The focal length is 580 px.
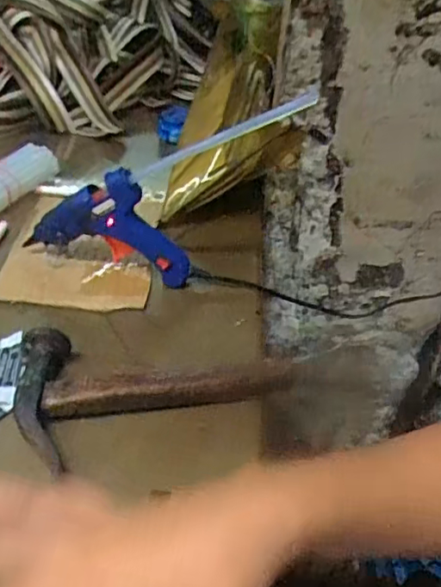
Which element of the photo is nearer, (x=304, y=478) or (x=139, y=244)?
(x=304, y=478)

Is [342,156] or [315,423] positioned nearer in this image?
[342,156]

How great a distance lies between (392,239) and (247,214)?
0.144 metres

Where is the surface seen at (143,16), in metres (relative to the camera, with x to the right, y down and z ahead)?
(-0.116, -0.417, 0.898)

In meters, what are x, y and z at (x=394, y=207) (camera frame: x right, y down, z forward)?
(0.161, -0.079, 0.538)

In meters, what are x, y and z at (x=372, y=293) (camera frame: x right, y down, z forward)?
(0.159, 0.000, 0.603)

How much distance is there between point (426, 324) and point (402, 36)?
11.75 inches

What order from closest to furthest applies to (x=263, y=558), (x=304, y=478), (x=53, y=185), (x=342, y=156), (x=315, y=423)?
(x=263, y=558) → (x=304, y=478) → (x=342, y=156) → (x=53, y=185) → (x=315, y=423)

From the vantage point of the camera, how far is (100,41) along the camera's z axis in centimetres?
81.3

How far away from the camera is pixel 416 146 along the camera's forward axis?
0.503 meters

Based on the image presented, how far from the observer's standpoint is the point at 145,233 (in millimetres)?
475

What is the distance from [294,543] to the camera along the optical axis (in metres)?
0.239

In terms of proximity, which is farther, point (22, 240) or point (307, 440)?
point (307, 440)

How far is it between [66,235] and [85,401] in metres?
0.176

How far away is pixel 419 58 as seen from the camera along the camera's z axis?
46.3 centimetres

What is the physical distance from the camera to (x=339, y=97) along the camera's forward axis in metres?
0.481

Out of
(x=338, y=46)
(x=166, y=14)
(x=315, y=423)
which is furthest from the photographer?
(x=166, y=14)

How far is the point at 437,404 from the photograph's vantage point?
73.2 cm

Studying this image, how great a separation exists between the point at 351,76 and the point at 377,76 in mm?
21

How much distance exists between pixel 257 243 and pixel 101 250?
0.160m

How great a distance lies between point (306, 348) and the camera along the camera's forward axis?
0.659 m

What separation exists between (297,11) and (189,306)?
0.817 feet

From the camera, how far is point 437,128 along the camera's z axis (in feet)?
1.607
